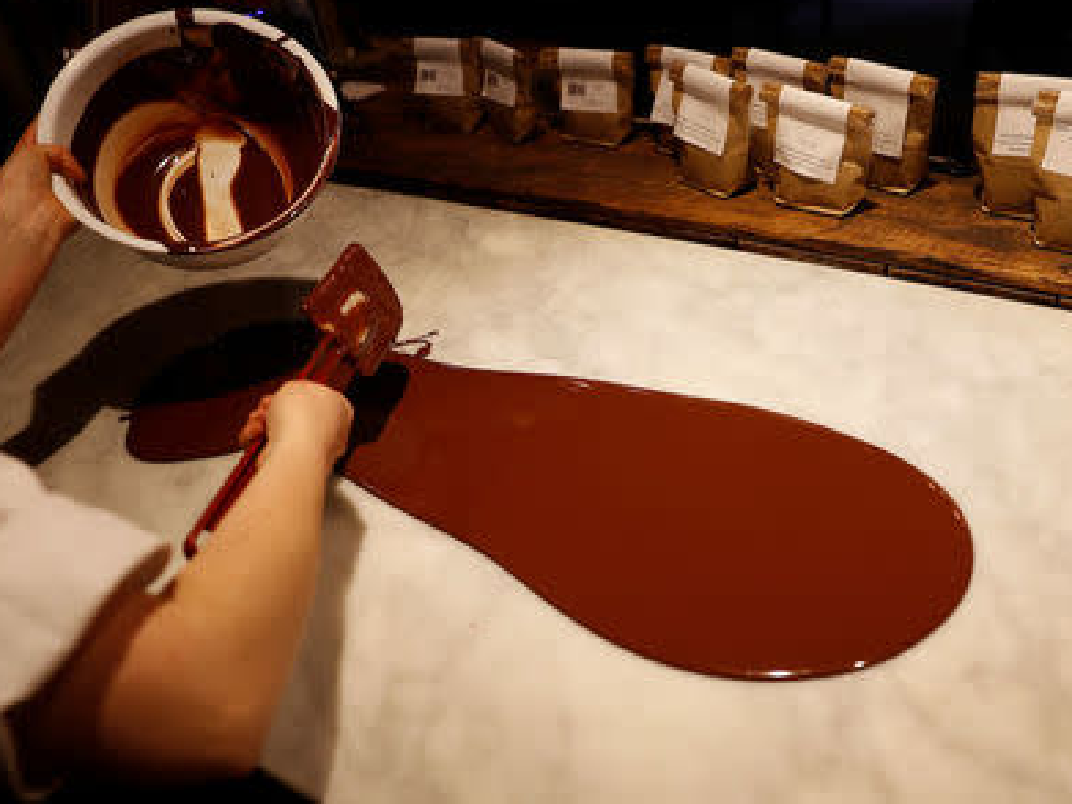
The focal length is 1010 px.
Quick one: depth of the rim of bowl, in mm? Use a full sentence.
The camera's distance to the rim of bowl comes out to 905 millimeters.
the depth at the spatula at (335,355), in mm? Use a full sentence.
Seen from the camera, the spatula at (335,355) lies at a depth of 914 millimeters.
What's the straight distance from the surface at (579,256) over to the spatula at (335,355), in mm? Use a full sentence.
The 3D distance between the surface at (579,256) and the spatula at (335,355) comes to 391 millimeters.
Tell me how much more distant the surface at (579,256) is than the surface at (988,492). Report lengths in mm. Use a full sentence.
The depth gap between the surface at (988,492) and the farther surface at (579,256) is 352 millimeters.
What's the depth to the surface at (434,391), in mm? Use a full sentence.
The range from the camera to the surface at (434,391) is 1003 millimeters.
How far apart are the surface at (434,391) and the rim of bowl at (171,26) in real space, point to point, in mm? Use a full sentence.
The segment joining the surface at (434,391) and the rim of bowl at (171,26) has a length of 413 millimeters.
Looking at this photo, what's the depth of the surface at (941,563), in mm? Use a full sentence.
The surface at (941,563) has a depth from the camera of 786 millimeters.
